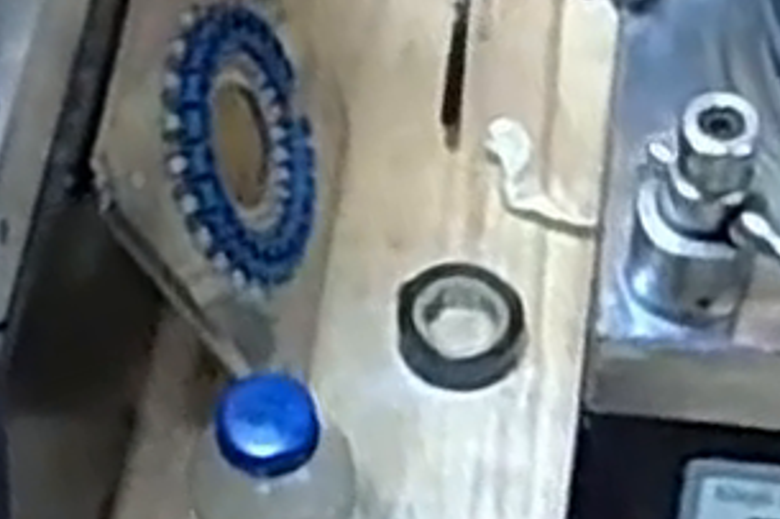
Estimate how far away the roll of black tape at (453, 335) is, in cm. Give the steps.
Edges: (395, 329), (527, 329)
Actual size ≈ 5.5 cm
Size in the image = 527 - 395 = 132 px
Focal length ≈ 1810 px
Depth = focal length · actual size / size in the image = 1810 · 5.5 / 132 = 75.4 cm
